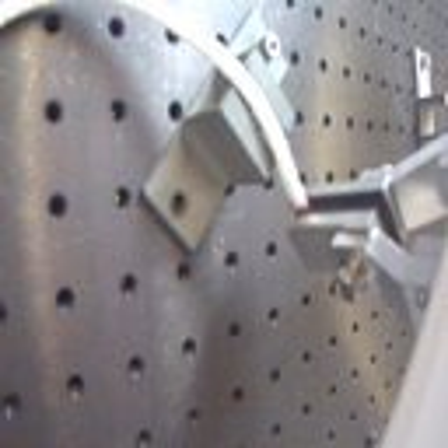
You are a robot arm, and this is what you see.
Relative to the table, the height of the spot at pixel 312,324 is 0.0 in.
